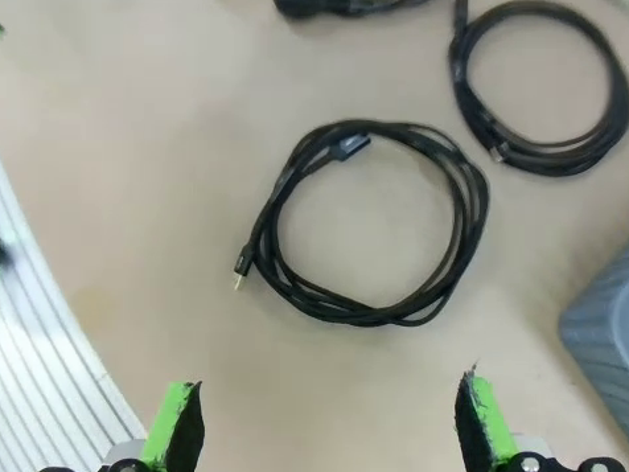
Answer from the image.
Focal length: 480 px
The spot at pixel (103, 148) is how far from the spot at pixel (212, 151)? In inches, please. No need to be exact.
5
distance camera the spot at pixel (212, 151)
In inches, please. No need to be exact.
16
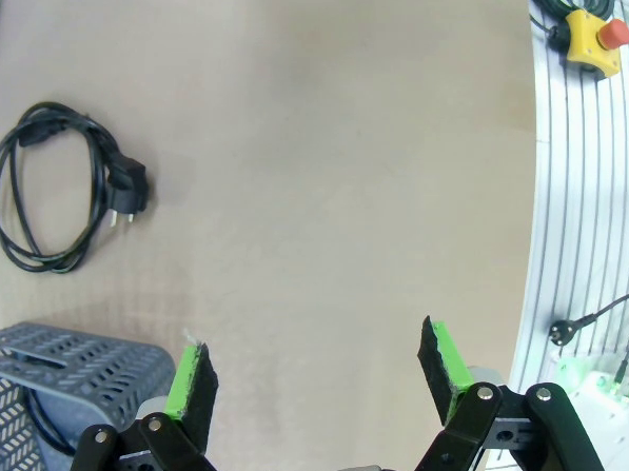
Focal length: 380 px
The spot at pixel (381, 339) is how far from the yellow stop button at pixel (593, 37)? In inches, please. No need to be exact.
19
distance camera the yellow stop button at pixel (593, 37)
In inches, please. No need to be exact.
14
